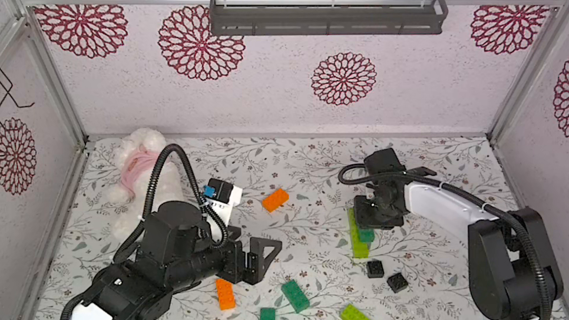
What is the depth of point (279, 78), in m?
1.138
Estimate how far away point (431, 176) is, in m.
0.739
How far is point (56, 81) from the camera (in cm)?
109.9
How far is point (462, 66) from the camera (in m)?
1.116
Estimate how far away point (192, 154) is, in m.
1.206
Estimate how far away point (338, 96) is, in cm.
119.0
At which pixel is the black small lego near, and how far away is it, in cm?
(397, 283), 93.5 cm
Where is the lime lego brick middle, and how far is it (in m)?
(353, 317), 0.890 m
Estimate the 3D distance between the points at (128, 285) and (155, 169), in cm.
14.3
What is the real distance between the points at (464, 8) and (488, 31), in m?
0.097
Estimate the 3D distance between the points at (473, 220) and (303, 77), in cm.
67.0
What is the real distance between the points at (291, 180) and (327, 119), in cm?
22.6
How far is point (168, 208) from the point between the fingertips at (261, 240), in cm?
21.1
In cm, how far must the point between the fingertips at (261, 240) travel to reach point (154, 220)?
23.7
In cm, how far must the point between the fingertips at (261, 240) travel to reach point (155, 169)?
25.5
